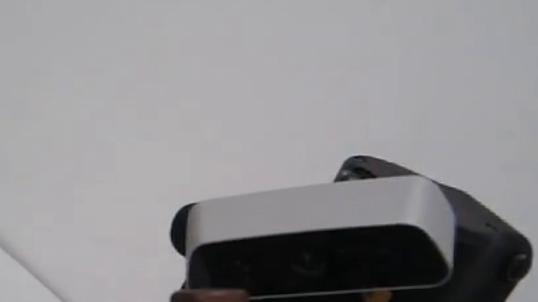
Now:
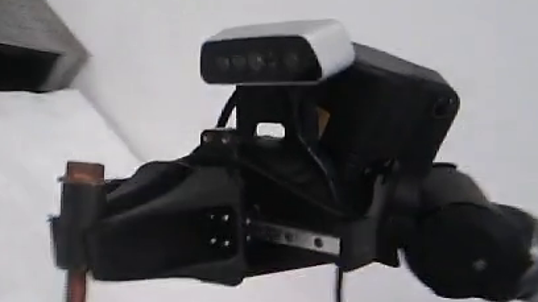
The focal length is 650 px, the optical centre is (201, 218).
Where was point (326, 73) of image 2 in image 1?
moved
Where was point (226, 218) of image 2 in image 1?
moved
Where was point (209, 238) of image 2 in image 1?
moved
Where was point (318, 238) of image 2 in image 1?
moved
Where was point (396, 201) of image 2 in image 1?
moved
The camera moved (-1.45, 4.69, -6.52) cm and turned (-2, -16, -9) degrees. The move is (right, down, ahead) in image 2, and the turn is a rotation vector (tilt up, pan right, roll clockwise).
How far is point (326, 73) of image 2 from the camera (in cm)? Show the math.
In image 1: it moved, so can't triangulate
Estimated depth ≈ 26.6 cm
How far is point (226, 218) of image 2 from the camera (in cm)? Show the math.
In image 1: it moved, so can't triangulate
Estimated depth ≈ 26.5 cm
